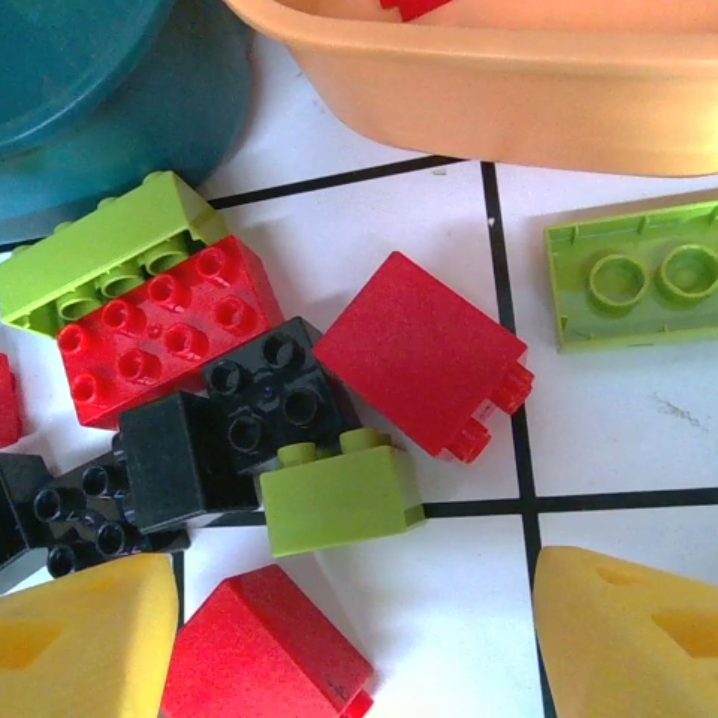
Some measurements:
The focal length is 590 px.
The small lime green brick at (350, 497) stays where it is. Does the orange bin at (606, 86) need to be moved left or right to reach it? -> left
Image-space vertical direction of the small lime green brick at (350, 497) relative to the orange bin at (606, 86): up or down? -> down
